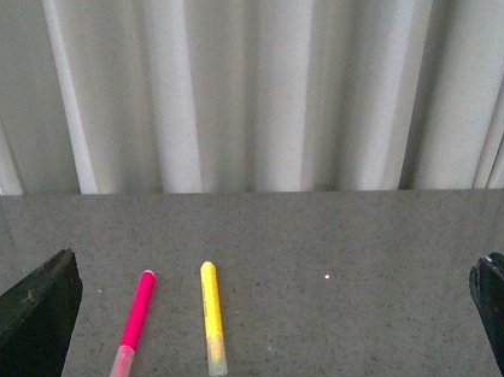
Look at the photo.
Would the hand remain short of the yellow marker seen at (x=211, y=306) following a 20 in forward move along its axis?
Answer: no
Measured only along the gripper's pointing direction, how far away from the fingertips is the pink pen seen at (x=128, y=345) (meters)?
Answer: Around 0.212 m forward.
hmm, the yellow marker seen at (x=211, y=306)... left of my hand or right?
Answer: Left for the yellow marker seen at (x=211, y=306).
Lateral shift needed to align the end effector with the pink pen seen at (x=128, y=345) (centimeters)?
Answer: About 10.0 cm to the left.
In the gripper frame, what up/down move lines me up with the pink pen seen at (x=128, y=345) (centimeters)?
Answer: The gripper should go 29.1 cm down.
